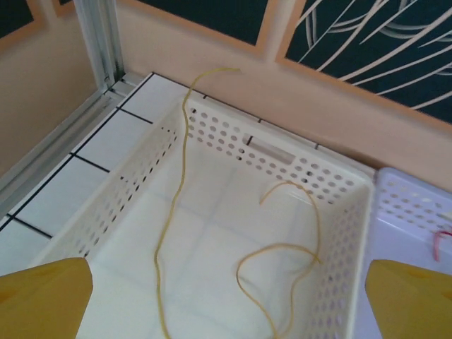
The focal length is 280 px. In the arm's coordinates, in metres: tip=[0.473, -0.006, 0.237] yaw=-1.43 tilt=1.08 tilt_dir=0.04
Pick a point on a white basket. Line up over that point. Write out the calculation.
White basket: pixel (272, 157)
Spot straight below the gripper: (184, 332)
Error right in the image ≈ 0.088 m
Error up in the image ≈ 0.188 m
Image right, in the arm's axes = (cos(yaw), sin(yaw)) = (cos(-1.43), sin(-1.43)) = (0.140, -0.990)
Image up, in the arm's axes = (-sin(yaw), cos(yaw)) = (0.990, 0.140)
Move = error right × image right + error up × image up = 0.088 × (0.140, -0.990) + 0.188 × (0.990, 0.140) = (0.198, -0.061) m
New position = tip + move = (0.473, -0.006) + (0.198, -0.061) = (0.671, -0.067) m
Length of the move = √(0.198² + (-0.061)²) = 0.207 m
Lined up already (within 0.02 m)? 0.207 ≥ 0.02, so no
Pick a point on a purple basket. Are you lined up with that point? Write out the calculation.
Purple basket: pixel (412, 208)
Spot straight below the gripper: (184, 332)
Error right in the image ≈ 0.267 m
Error up in the image ≈ 0.135 m
Image right, in the arm's axes = (cos(yaw), sin(yaw)) = (cos(-1.43), sin(-1.43)) = (0.140, -0.990)
Image up, in the arm's axes = (-sin(yaw), cos(yaw)) = (0.990, 0.140)
Move = error right × image right + error up × image up = 0.267 × (0.140, -0.990) + 0.135 × (0.990, 0.140) = (0.171, -0.245) m
New position = tip + move = (0.473, -0.006) + (0.171, -0.245) = (0.644, -0.251) m
Length of the move = √(0.171² + (-0.245)²) = 0.299 m
Lined up (within 0.02 m)? 0.299 ≥ 0.02, so no
